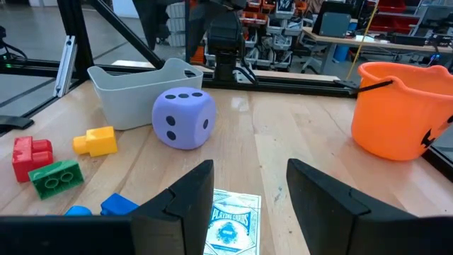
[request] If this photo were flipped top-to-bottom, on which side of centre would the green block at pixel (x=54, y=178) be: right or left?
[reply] Left
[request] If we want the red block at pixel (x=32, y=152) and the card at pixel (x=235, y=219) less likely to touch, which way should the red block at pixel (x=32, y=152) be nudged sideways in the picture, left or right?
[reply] Left
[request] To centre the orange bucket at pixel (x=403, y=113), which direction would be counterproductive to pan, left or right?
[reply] Left
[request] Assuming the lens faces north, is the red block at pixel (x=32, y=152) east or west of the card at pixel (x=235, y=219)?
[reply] West
